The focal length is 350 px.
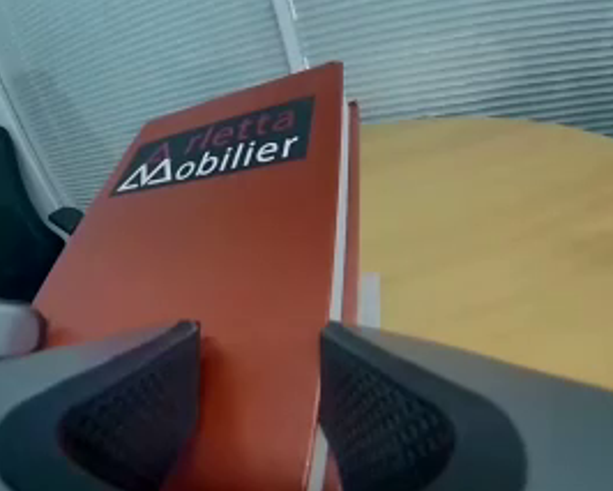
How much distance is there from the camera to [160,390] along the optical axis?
0.306ft

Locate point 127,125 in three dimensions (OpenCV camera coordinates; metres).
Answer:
(-0.547, -0.348, 0.924)

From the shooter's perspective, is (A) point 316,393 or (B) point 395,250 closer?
(A) point 316,393

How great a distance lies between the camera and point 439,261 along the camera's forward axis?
0.437m

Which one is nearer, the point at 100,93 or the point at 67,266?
the point at 67,266

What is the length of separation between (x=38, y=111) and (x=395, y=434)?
4.465ft

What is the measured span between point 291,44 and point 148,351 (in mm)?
795

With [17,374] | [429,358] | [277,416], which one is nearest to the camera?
[17,374]

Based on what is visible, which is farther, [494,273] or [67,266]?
[494,273]

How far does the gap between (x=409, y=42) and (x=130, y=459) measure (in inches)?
33.04

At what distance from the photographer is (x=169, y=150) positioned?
179mm

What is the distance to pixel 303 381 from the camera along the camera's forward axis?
11.6cm

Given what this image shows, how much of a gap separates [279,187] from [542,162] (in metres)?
0.581

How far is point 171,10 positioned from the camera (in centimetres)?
68.5

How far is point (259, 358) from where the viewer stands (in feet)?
0.396

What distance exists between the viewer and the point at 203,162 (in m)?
0.162

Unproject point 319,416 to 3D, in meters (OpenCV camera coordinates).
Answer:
(0.005, 0.057, 0.117)

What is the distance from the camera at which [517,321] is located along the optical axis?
0.349 m

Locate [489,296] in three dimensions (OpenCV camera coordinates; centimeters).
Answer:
(20.2, 6.2, 38.0)

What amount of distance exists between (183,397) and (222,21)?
84.8 centimetres

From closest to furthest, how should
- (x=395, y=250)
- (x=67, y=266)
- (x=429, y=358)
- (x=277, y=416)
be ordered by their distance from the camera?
(x=429, y=358), (x=277, y=416), (x=67, y=266), (x=395, y=250)

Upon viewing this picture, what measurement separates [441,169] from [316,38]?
0.417 metres

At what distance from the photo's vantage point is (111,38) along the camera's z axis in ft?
2.431
